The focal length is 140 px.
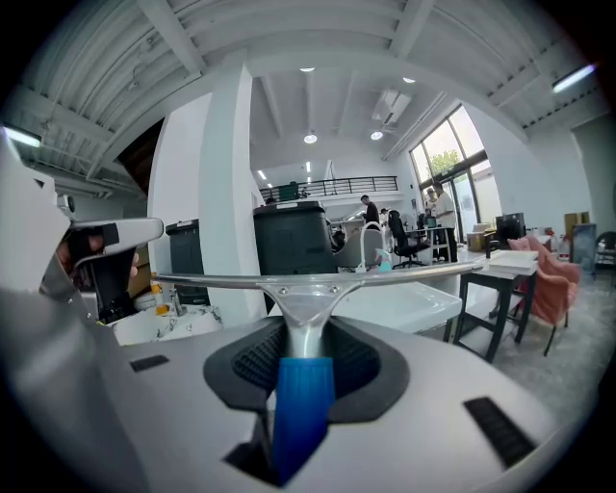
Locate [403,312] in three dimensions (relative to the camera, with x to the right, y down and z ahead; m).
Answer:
(0.321, 0.228, 0.408)

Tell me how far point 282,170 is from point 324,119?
273.7cm

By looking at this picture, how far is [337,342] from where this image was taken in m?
0.082

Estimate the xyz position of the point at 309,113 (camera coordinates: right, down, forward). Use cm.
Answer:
(6.1, -456.3, 401.7)

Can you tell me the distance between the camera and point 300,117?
14.212 ft

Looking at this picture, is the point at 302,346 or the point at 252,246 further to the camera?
the point at 252,246

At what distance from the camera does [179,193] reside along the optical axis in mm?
1164

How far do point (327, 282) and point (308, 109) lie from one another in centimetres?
594.0

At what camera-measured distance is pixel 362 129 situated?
15.672 feet

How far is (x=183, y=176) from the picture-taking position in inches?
47.35

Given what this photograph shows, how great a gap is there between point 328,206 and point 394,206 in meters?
3.004

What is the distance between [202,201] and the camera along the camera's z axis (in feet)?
1.994

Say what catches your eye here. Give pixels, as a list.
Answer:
- blade (309, 280)
- blue handle (300, 405)

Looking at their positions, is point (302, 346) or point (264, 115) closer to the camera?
point (302, 346)

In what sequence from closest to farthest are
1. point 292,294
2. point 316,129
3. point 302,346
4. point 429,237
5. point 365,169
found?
point 302,346
point 292,294
point 429,237
point 316,129
point 365,169

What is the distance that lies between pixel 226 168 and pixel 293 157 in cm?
596.5

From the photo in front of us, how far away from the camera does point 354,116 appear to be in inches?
163.15

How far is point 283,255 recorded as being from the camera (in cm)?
91.1
